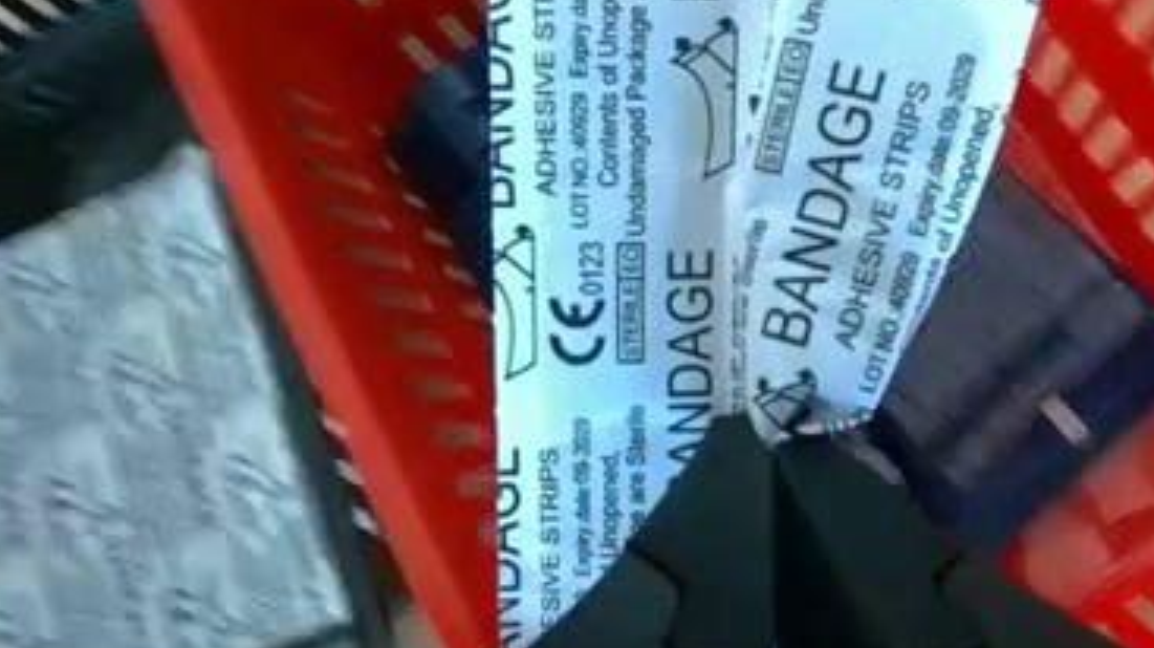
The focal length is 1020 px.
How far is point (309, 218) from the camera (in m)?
0.128
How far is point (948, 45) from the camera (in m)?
0.095
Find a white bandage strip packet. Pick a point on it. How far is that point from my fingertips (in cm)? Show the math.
Where the fingertips would meet: at (773, 464), depth ≈ 10.9 cm
White bandage strip packet: at (727, 174), depth ≈ 10.0 cm
Forward = object depth - fingertip depth = 10.0 - 10.9 = -0.9 cm
Right of the fingertips ≈ -0.5 cm
Down from the fingertips ≈ -3.0 cm
Distance = sqrt(forward^2 + right^2 + down^2) = sqrt((-0.9)^2 + (-0.5)^2 + (-3.0)^2) = 3.2 cm
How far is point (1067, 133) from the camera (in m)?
0.151
